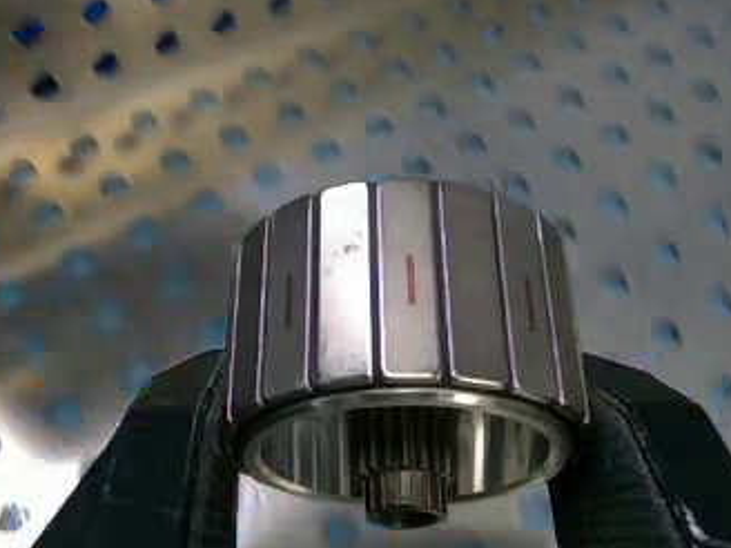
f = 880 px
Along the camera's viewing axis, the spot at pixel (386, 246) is 8.2 cm out.
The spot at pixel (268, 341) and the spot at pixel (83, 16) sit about 13.2 cm from each other.
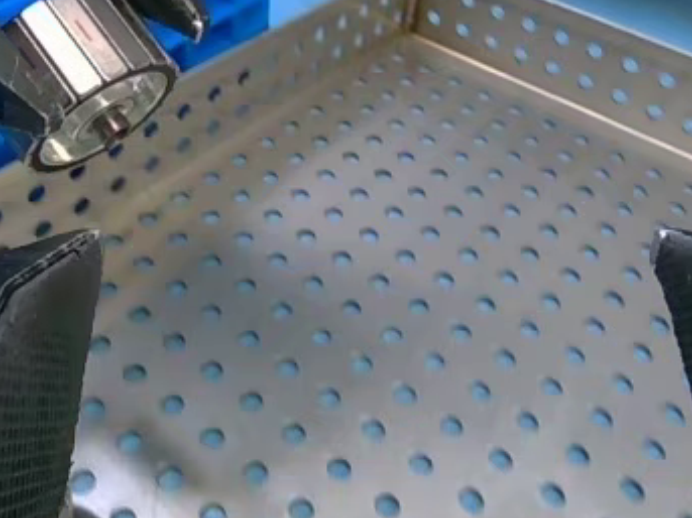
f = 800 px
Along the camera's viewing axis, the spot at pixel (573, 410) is 22.5 cm out.
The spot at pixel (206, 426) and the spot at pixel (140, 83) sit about 9.5 cm from each other.
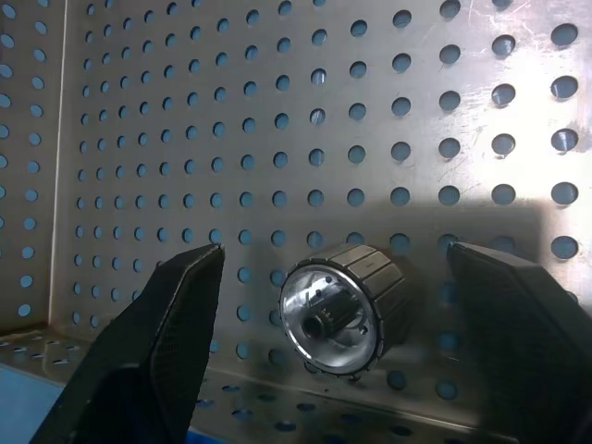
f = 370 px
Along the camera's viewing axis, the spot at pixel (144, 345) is 6.2 cm out.
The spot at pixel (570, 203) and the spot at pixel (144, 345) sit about 11.3 cm from each other.
